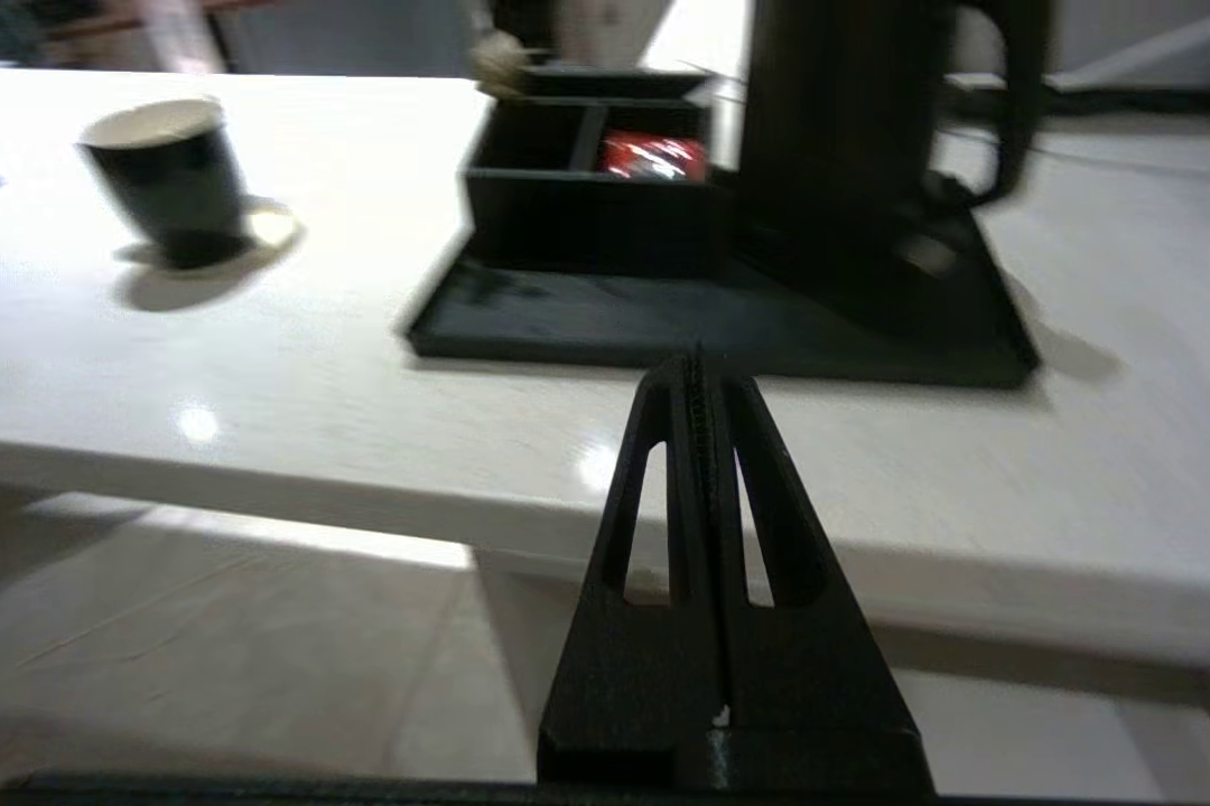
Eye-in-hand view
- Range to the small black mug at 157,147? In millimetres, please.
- Maybe 444mm.
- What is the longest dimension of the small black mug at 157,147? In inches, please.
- About 4.6in, I think.
